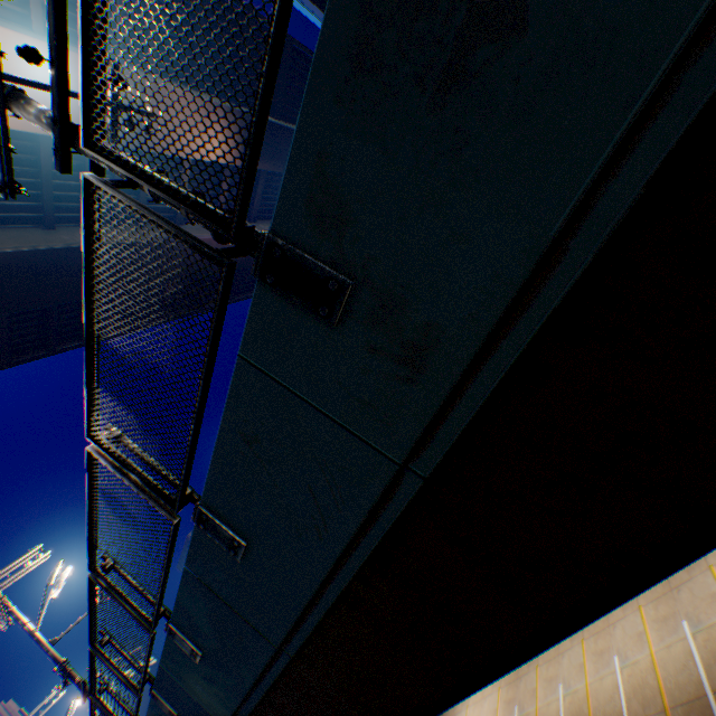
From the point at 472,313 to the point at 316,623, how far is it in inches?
119

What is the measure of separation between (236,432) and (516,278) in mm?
2113

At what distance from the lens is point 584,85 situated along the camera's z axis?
47.5 inches

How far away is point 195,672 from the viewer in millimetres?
4672

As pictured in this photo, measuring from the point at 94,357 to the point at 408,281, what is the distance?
8.82ft

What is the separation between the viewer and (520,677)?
1666cm

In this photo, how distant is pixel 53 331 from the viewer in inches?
569

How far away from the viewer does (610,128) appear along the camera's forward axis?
3.99 feet

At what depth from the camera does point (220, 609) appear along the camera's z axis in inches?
146

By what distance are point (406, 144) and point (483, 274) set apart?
2.08 ft

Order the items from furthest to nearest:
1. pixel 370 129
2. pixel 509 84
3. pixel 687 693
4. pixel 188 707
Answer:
pixel 687 693, pixel 188 707, pixel 370 129, pixel 509 84

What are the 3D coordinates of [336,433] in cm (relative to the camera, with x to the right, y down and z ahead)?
(-13, 47, 221)

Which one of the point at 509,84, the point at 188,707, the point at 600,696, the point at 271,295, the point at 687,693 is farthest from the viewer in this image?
the point at 600,696

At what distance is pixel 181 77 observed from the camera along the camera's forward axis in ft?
44.8

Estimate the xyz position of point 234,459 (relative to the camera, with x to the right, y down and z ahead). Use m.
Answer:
(-0.95, 0.78, 2.75)

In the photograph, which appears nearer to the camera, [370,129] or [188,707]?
[370,129]

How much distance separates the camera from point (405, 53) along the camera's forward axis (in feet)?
4.57

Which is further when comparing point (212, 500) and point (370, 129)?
point (212, 500)

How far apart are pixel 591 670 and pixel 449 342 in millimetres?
18571

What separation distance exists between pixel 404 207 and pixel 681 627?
16.7m

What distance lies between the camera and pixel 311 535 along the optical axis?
2658mm

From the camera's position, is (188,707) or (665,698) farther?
(665,698)

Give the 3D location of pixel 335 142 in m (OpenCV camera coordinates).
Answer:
(-0.10, -0.98, 1.62)
